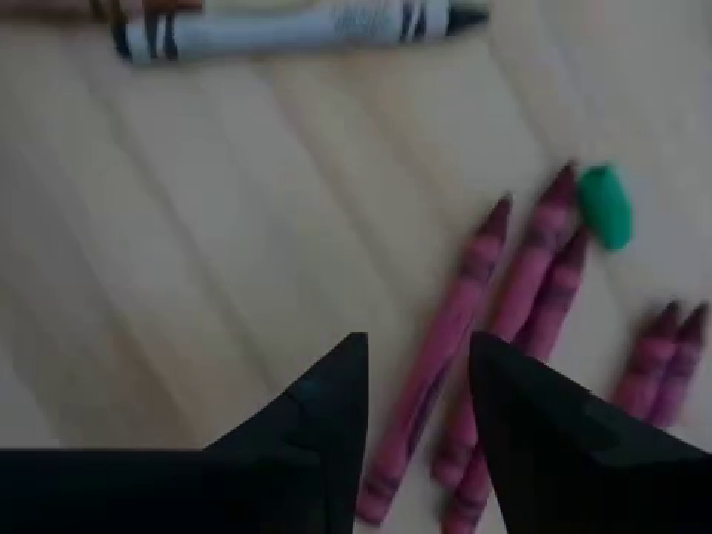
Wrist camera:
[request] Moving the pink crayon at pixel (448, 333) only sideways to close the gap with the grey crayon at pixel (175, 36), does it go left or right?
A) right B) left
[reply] B
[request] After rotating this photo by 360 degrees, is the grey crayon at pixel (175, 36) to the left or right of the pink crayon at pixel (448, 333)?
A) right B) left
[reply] B
